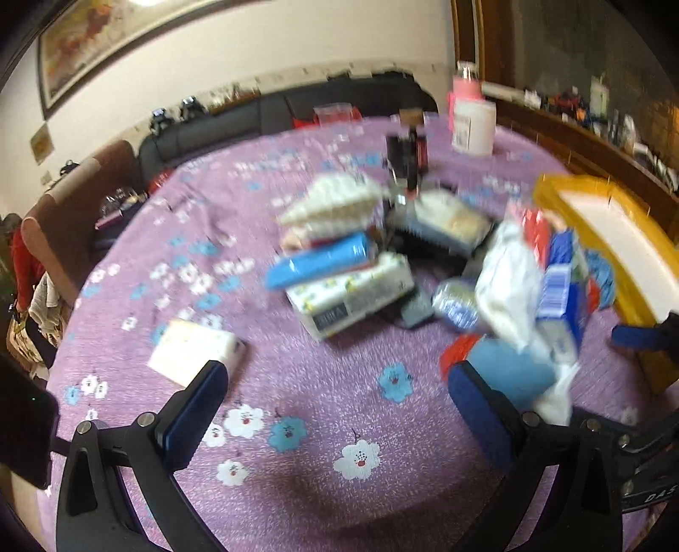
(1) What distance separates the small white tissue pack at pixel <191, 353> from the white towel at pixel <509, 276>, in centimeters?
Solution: My estimate is 20.4 cm.
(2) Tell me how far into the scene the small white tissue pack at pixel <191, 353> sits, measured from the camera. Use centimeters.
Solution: Depth: 15.6 cm.
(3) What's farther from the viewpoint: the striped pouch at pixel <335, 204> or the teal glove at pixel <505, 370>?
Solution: The striped pouch is the farther one.
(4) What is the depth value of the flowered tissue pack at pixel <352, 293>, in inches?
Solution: It's roughly 5.9 in from the lens.
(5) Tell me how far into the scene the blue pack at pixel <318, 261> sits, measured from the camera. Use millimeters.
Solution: Close to 166 mm.
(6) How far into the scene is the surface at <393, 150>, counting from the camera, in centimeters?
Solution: It's roughly 31.7 cm from the lens.
